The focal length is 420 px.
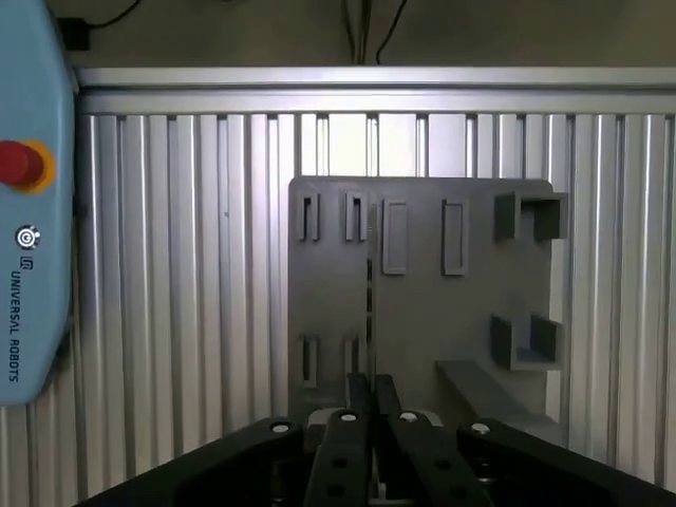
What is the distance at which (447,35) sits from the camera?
3.766 feet

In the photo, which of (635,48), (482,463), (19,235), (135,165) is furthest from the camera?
(635,48)

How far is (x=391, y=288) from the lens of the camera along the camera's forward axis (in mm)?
325

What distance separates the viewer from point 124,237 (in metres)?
0.331

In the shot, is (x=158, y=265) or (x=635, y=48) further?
(x=635, y=48)

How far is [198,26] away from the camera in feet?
3.850

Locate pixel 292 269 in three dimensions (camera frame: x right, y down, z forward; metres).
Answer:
(-0.035, 0.009, 0.325)

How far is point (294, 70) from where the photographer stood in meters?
0.325

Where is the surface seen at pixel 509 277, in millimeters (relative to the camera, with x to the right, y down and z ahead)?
(136, 15, 326)

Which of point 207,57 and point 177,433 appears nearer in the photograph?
point 177,433

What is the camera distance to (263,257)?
1.088 feet

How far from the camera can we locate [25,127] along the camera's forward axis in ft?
0.935

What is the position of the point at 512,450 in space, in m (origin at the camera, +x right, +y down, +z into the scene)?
(0.039, 0.043, 0.093)

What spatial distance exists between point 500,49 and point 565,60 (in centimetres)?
19.0

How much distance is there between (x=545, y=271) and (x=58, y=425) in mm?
413

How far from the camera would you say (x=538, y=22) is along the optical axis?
1.153 metres

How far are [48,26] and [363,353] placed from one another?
0.326 m

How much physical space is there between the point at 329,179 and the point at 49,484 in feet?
1.108

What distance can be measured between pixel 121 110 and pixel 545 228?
1.114 ft

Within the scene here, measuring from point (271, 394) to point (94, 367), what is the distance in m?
0.145

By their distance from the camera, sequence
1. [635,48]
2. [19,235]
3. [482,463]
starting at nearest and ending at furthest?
[482,463] → [19,235] → [635,48]

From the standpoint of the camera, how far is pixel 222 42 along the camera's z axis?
1.173 metres
